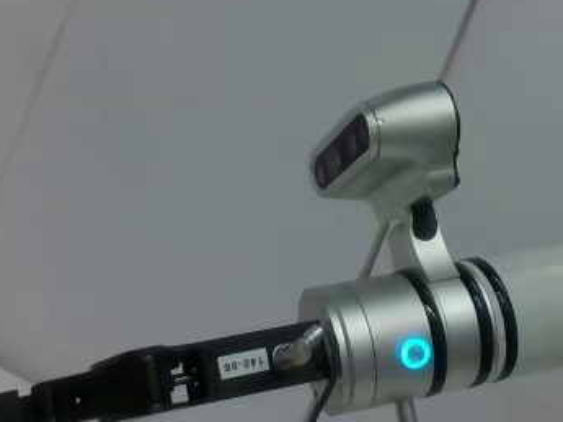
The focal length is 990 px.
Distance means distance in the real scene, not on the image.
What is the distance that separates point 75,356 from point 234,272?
17.6 centimetres

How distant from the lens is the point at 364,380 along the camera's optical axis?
0.457 metres

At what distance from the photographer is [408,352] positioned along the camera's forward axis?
1.502 ft

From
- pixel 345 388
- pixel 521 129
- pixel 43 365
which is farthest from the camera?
pixel 43 365

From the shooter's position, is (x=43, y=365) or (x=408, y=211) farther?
(x=43, y=365)

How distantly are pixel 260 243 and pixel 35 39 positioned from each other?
327 mm

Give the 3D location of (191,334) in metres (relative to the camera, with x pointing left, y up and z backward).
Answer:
(0.081, -0.113, -0.901)

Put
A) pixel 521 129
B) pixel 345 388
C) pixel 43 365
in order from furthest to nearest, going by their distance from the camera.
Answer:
pixel 43 365, pixel 521 129, pixel 345 388

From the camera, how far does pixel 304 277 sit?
34.34 inches

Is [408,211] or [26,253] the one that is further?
[26,253]

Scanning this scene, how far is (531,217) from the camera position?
32.05 inches

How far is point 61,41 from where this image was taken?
39.07 inches

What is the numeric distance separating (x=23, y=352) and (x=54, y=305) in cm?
5.5

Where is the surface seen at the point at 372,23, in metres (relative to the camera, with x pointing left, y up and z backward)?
(-0.081, 0.167, -0.883)

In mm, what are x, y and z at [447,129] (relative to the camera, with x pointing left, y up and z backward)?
(-77, 38, -464)

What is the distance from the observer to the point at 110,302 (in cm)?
93.4

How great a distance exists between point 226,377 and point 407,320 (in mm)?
87

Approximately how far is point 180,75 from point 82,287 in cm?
22.3

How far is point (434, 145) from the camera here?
0.465 metres

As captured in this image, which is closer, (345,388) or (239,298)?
(345,388)

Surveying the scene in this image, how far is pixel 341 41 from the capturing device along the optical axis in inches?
35.06

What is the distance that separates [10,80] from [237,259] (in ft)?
1.031

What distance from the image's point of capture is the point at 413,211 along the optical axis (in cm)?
48.4
